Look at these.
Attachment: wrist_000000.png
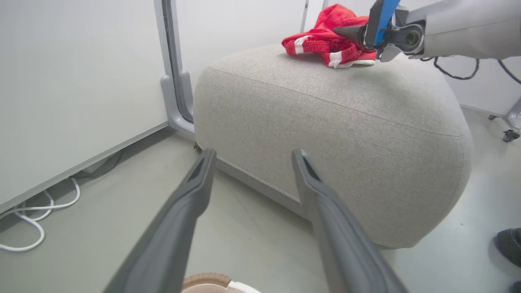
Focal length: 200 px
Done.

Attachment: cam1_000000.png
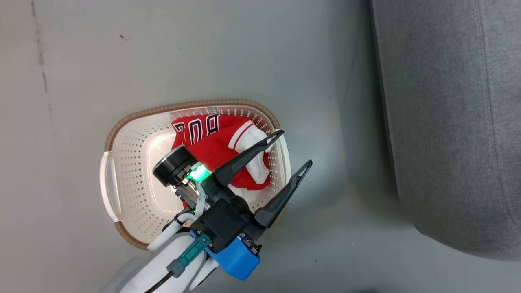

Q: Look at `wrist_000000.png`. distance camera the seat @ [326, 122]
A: 32.3 centimetres
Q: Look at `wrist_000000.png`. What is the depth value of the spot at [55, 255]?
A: 40.1 centimetres
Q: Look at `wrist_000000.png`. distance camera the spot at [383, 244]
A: 35.8 centimetres
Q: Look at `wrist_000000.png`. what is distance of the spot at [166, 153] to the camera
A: 70.2 centimetres
